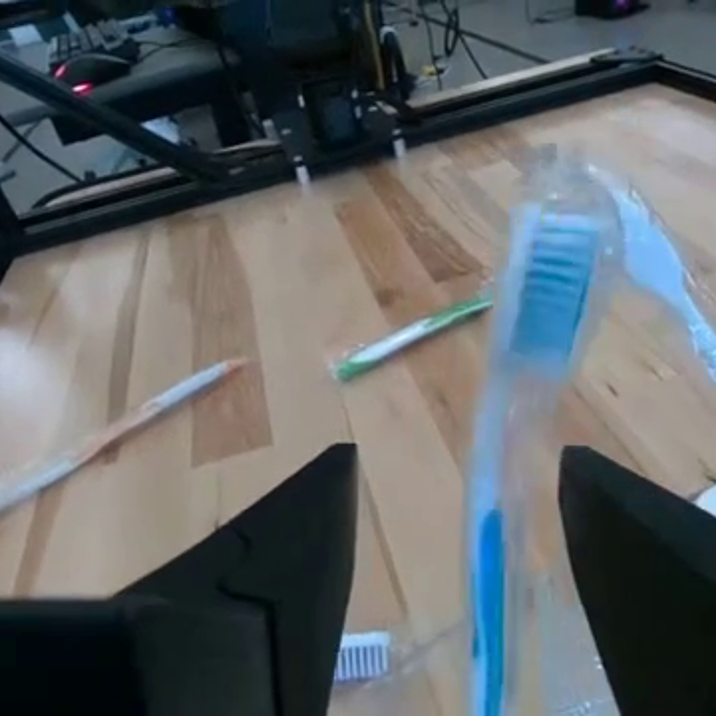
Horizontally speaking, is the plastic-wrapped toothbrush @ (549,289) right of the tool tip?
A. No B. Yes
B
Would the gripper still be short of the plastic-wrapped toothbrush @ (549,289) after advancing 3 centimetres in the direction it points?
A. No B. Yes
A
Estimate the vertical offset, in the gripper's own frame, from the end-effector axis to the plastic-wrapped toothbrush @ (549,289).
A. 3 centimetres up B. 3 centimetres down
A
